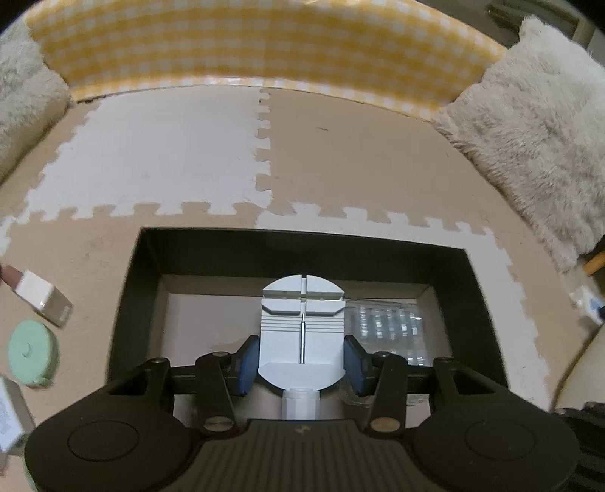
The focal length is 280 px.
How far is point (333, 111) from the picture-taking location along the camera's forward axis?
375 mm

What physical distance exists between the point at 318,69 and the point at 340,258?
0.382 m

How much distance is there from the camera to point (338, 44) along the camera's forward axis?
0.318 meters

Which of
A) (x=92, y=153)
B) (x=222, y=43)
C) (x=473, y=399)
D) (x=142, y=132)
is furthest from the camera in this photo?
(x=222, y=43)

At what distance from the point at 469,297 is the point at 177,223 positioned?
0.228m

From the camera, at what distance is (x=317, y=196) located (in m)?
0.264

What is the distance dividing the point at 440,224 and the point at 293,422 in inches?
11.23

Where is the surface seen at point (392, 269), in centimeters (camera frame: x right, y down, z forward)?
(6.0, -0.4, 18.0)

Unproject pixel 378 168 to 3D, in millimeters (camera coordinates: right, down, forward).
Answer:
(91, -128, 312)

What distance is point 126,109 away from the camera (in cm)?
30.7

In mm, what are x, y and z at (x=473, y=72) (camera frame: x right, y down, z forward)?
(306, -362, 335)

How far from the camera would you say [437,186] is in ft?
1.061

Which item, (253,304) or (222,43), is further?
(222,43)

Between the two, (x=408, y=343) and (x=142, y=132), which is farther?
(x=142, y=132)

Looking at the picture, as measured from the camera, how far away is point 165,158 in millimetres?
260

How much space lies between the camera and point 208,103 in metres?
0.336

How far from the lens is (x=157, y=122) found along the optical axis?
295 mm

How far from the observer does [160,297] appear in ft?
0.533

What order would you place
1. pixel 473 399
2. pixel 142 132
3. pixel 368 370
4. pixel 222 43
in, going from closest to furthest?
pixel 473 399 → pixel 368 370 → pixel 142 132 → pixel 222 43

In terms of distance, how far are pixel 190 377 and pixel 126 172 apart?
0.253 m

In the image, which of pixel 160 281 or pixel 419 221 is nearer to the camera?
pixel 160 281

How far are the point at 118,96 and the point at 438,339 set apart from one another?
1.834ft

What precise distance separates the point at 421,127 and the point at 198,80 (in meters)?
0.392
